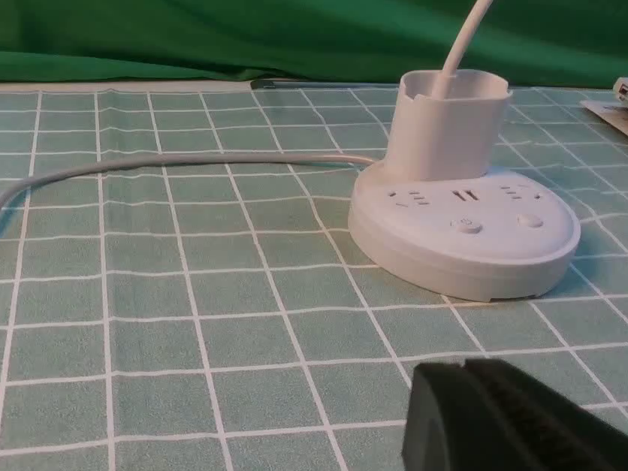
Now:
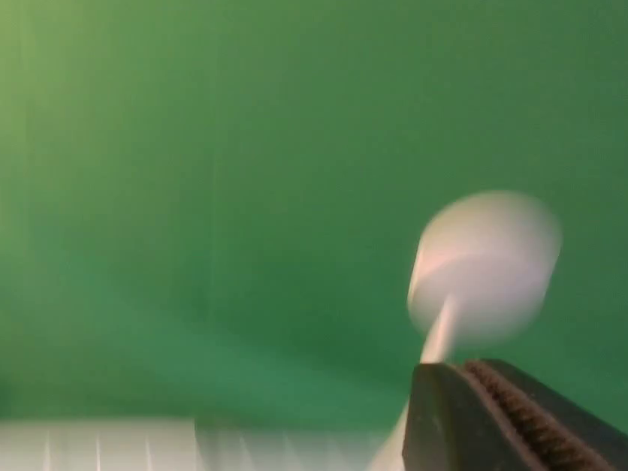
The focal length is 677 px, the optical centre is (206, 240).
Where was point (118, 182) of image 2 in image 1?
out of view
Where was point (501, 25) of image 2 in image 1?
out of view
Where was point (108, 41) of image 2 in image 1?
out of view
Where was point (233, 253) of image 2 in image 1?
out of view
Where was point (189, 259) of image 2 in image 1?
out of view
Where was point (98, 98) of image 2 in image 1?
out of view
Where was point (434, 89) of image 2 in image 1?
out of view
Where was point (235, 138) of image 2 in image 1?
out of view
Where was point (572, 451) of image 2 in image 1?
on the gripper
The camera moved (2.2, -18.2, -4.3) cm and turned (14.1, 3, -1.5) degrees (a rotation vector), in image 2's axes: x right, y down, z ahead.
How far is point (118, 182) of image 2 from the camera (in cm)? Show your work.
Same point in image 1: out of view, so can't triangulate
Depth ≈ 64.3 cm
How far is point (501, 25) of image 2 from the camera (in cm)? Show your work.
Same point in image 1: out of view, so can't triangulate
Depth ≈ 61.3 cm
